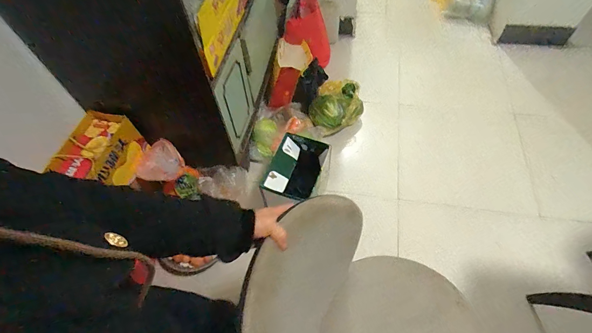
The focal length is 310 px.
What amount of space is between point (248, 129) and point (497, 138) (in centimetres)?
128.6

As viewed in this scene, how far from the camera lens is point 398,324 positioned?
747 mm

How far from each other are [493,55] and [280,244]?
1.935 meters

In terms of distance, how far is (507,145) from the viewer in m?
1.592

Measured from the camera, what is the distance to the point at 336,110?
61.54 inches

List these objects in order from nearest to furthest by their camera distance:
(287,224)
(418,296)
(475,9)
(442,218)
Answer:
(287,224)
(418,296)
(442,218)
(475,9)

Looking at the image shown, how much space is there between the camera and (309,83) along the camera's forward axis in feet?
5.312

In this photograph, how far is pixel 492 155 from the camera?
61.80 inches

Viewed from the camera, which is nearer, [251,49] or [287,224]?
[287,224]

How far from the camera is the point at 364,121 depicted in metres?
1.652

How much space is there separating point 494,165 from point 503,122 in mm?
289

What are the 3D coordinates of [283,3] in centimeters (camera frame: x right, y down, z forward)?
(-6.8, -87.8, 168.2)

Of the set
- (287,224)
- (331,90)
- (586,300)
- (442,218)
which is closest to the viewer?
(287,224)

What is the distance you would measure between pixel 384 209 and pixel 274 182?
20.53 inches

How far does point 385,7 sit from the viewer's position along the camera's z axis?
2.066m

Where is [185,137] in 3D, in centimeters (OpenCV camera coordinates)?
(-45.1, -11.7, 127.0)

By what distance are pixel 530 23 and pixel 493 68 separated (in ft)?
1.006

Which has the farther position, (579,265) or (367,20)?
(367,20)

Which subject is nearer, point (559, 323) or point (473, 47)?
point (559, 323)

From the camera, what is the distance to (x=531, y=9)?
1703 millimetres

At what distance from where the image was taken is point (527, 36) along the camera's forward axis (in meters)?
1.819

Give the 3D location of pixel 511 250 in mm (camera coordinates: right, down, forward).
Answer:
(894, 350, 1293)

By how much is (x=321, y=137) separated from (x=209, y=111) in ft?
1.991
